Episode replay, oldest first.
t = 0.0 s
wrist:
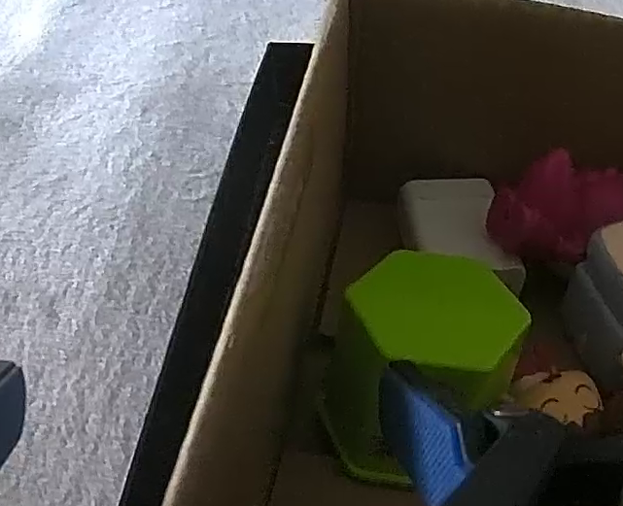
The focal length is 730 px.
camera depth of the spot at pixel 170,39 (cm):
37.9
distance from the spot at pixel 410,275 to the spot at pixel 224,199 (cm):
8.7
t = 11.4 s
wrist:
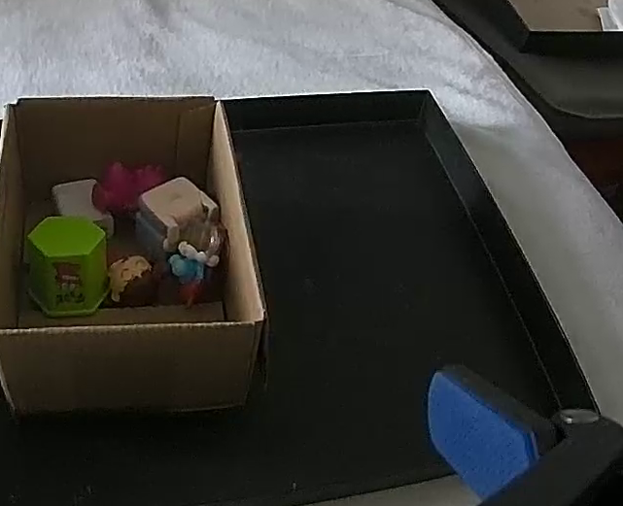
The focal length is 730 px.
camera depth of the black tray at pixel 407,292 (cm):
50.5
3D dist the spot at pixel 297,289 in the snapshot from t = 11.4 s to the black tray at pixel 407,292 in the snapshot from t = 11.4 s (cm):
7.8
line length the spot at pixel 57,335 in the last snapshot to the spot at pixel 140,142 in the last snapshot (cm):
18.5
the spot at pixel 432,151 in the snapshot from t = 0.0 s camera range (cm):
24.3
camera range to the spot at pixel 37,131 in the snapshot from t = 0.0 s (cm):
32.0
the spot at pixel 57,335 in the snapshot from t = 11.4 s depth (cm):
33.2
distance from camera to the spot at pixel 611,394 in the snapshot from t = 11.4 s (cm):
47.2
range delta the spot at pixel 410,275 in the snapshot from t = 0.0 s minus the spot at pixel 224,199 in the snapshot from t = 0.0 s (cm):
-6.3
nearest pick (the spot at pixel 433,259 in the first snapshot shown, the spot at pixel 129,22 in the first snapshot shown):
spot at pixel 433,259 in the first snapshot shown
